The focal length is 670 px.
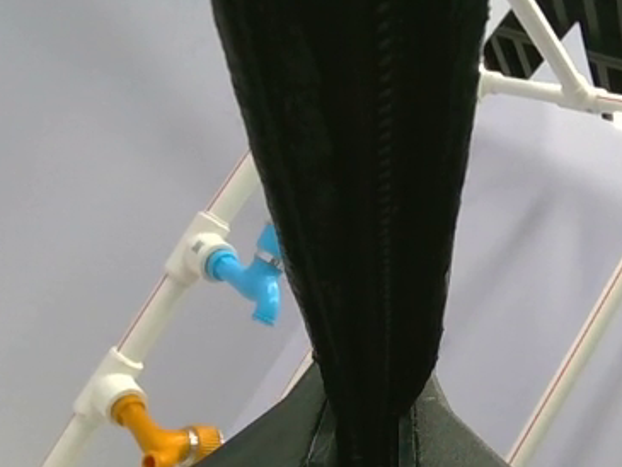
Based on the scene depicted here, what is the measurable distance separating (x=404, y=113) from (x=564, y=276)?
0.909m

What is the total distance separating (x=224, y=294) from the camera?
99.0 cm

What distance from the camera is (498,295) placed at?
3.124 feet

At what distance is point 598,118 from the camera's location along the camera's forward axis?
3.166ft

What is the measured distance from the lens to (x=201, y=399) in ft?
3.405

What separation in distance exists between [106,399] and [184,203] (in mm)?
353

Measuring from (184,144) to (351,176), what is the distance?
0.817 metres

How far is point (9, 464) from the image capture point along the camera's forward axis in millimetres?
863

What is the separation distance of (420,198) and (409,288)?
1.4cm

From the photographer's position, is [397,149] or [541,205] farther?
[541,205]

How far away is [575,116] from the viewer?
0.989 meters

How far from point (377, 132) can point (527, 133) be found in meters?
1.021

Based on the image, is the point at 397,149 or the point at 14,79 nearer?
the point at 397,149

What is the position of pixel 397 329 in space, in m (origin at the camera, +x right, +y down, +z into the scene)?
(0.012, 0.013, 0.090)

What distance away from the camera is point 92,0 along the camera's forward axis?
736mm

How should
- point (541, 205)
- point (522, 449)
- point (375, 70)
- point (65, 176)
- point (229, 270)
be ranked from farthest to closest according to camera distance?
point (541, 205), point (65, 176), point (522, 449), point (229, 270), point (375, 70)

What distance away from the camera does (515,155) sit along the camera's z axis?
1.023 metres

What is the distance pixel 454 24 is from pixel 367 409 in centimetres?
5.5

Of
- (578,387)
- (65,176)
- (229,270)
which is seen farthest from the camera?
(578,387)

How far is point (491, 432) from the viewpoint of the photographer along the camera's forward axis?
880 mm

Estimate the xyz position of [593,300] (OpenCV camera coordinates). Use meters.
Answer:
(0.388, 0.091, 0.870)

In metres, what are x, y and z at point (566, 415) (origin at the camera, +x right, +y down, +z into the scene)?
(0.337, 0.239, 0.832)
